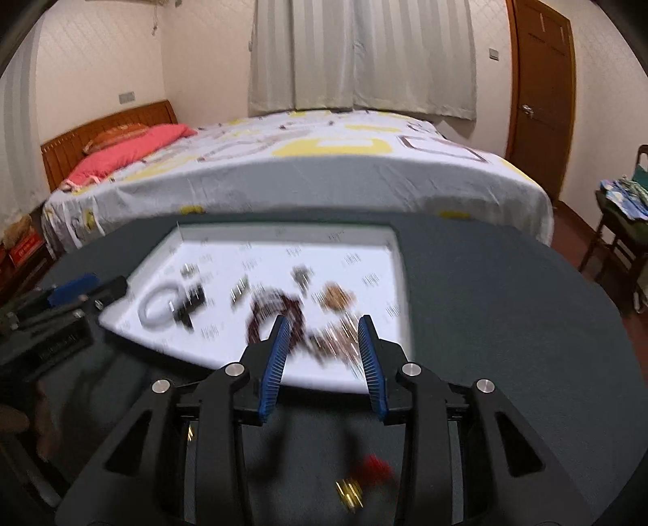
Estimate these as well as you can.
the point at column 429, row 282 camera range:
27.6 cm
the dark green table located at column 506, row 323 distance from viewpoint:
21.0 cm
